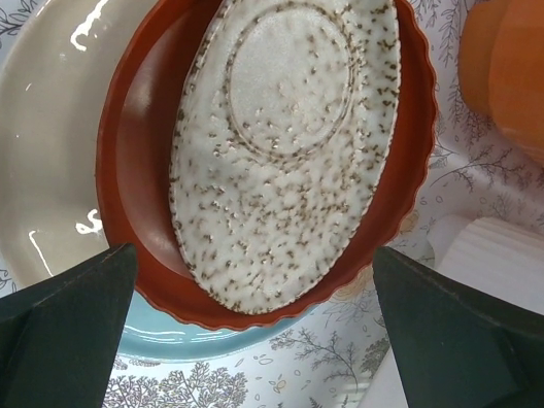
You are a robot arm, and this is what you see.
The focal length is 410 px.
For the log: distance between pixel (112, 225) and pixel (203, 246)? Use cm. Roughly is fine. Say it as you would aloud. four centimetres
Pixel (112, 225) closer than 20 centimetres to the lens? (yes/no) yes
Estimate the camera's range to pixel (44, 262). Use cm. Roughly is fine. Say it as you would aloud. sixteen centimetres
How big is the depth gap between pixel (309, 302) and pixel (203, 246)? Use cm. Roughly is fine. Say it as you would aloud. four centimetres
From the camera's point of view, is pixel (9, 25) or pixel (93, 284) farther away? pixel (9, 25)
